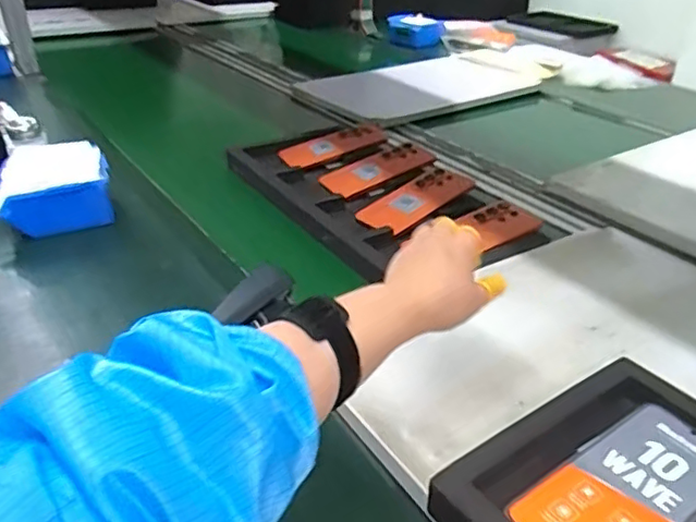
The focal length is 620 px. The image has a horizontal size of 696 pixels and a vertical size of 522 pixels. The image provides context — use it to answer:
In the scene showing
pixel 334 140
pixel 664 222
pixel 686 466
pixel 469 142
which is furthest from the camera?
pixel 469 142

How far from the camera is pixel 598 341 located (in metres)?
0.582

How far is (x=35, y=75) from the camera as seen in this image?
1362mm

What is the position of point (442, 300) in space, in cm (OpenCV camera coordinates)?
(7.0, 2.9, 45.4)

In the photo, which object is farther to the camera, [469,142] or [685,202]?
[469,142]

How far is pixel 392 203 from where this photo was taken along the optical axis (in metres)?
0.847

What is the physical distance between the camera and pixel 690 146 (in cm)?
104.9

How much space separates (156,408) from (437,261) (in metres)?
0.251

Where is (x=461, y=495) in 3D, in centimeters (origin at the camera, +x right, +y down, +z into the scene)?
(7.3, 15.0, 39.3)

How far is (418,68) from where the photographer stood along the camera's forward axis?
155.0 cm

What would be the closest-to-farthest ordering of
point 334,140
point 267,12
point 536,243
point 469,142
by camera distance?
point 536,243, point 334,140, point 469,142, point 267,12

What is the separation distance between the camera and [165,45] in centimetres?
185.1

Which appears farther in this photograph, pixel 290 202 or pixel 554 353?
pixel 290 202

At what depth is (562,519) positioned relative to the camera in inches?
15.35

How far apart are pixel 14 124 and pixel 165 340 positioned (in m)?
0.671

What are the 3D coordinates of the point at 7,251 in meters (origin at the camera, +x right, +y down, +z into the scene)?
(-0.412, -0.012, 0.770)

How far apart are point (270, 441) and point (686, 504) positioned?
287 millimetres

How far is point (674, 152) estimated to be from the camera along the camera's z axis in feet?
3.385

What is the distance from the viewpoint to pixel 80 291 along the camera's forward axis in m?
0.726

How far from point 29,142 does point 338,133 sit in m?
0.454

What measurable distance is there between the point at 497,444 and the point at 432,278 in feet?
0.415

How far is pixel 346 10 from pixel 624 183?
51.41 inches

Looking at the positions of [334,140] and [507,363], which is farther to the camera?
[334,140]
